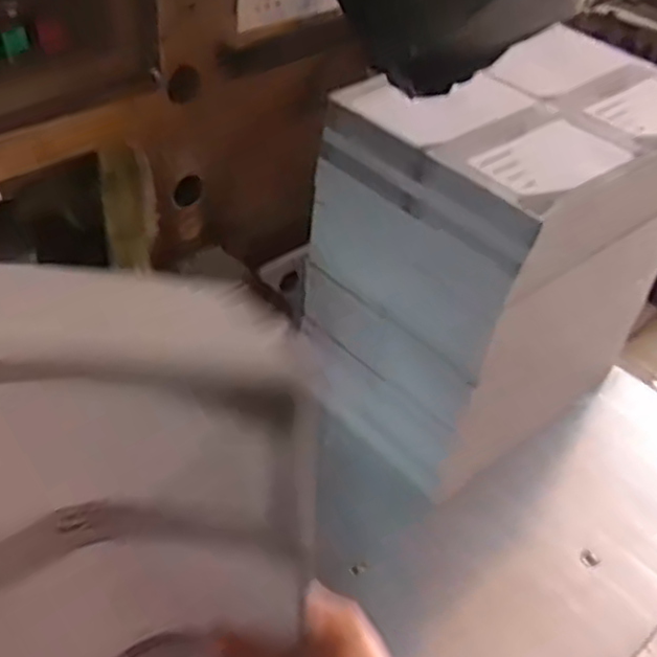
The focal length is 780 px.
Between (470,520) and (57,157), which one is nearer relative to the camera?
(57,157)

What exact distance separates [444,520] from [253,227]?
0.332 m

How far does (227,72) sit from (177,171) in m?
0.089

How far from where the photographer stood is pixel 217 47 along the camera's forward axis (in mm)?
617

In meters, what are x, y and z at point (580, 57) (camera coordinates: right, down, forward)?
(0.239, -0.257, 0.757)

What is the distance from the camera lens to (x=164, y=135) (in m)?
0.625

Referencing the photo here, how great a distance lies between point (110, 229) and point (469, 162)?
1.075 ft

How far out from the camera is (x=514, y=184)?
571mm

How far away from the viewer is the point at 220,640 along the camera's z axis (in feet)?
1.258

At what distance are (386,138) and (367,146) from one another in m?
0.024

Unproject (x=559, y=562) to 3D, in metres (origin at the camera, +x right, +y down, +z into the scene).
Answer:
(0.219, 0.222, 0.739)

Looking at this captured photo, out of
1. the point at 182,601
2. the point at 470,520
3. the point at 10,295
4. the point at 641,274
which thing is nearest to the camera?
the point at 10,295

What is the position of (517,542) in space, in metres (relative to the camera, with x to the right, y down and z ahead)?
(0.181, 0.205, 0.745)

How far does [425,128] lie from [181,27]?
0.199 m

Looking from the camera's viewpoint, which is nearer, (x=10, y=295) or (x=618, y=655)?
(x=10, y=295)

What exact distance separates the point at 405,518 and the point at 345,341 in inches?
7.01

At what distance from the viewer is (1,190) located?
0.567 metres

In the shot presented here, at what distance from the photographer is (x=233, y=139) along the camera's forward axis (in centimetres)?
67.4

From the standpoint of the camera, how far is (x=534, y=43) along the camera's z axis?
0.785 metres

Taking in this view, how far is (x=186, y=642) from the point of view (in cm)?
38.9

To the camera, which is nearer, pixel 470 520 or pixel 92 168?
pixel 92 168

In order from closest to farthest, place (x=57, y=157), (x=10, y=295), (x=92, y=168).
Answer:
(x=10, y=295)
(x=57, y=157)
(x=92, y=168)

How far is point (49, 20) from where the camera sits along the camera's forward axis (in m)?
0.452
